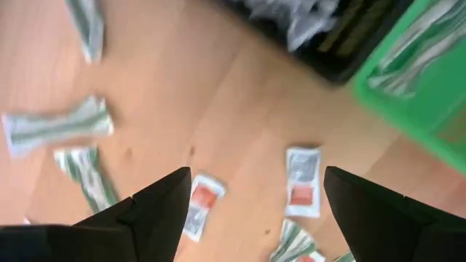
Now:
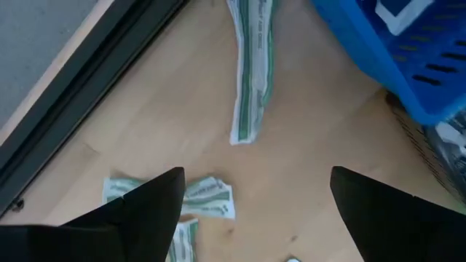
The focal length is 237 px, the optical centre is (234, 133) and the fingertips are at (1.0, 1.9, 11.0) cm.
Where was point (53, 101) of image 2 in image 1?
out of view
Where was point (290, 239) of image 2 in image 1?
[189, 152]
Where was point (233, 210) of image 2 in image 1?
[112, 126]
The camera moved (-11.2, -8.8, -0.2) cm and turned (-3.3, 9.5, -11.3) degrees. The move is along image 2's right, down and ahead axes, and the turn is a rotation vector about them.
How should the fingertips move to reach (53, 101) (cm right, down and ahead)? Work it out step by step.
Match in image 1: out of view, so can't triangulate
Depth by eye ≈ 11.8 cm
Right of the camera ≈ -9.2 cm
Down from the camera ≈ -1.6 cm
From the fingertips = (right, down, depth) - fingertips = (-9.2, -1.6, 11.8) - (1.0, 1.9, 11.0) = (-10.2, -3.5, 0.8) cm
Between the fingers? no
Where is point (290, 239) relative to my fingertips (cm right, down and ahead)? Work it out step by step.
Match in image 1: (189, 152)
Lens distortion: small
With the camera's turn undone = (189, 152) rotated by (3.3, -9.5, 11.3) degrees = (145, 125)
Parallax in x = 145 - 290 = -145 px
Pixels from centre = 145 - 234 = -89 px
Depth = (focal length · move right - pixels from centre · move ahead) / parallax = (237 · (-11.2) - (-89) · (-0.2)) / (-145) = (-2654.4 - 17.8) / (-145) = -2672.2 / (-145) = 18.4 cm
Right of the camera = (x - centre x) · depth / focal length = (290 - 234) · 18.4 / 237 = 4.3 cm
Down from the camera = (y - centre y) · depth / focal length = (239 - 133) · 18.4 / 237 = 8.2 cm
From the fingertips = (right, down, depth) - fingertips = (4.3, 8.2, 18.4) - (1.0, 1.9, 11.0) = (3.3, 6.3, 7.4) cm
Between the fingers? no
